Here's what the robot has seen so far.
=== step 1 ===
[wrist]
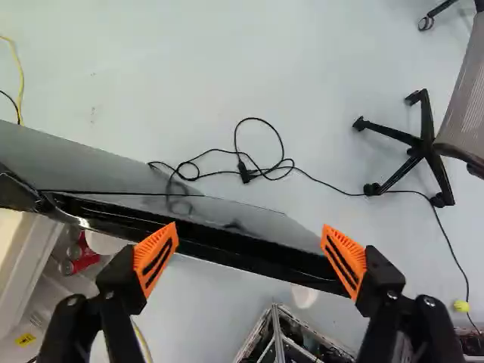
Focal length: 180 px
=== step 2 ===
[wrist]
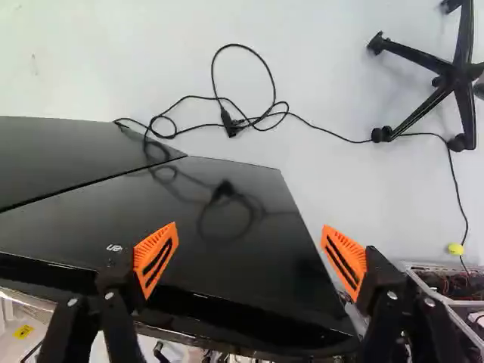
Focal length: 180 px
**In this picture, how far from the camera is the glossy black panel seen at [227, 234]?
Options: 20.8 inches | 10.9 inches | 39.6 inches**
10.9 inches

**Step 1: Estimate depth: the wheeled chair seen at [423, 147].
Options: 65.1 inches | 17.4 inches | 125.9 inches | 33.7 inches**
33.7 inches

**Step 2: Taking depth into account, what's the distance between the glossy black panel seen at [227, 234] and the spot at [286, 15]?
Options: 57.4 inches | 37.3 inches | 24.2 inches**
37.3 inches

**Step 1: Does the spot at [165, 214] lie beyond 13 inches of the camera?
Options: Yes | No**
No

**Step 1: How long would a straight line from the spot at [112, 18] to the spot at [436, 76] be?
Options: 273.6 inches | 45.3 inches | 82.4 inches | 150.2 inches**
82.4 inches

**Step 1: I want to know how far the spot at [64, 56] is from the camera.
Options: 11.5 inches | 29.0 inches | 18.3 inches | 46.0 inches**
46.0 inches

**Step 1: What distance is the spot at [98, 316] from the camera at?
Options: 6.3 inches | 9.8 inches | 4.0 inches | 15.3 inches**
4.0 inches

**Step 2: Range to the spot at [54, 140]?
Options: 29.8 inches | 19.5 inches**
19.5 inches

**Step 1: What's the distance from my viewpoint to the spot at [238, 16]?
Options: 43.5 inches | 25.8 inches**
43.5 inches

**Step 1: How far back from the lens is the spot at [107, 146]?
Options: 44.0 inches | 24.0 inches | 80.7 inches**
44.0 inches

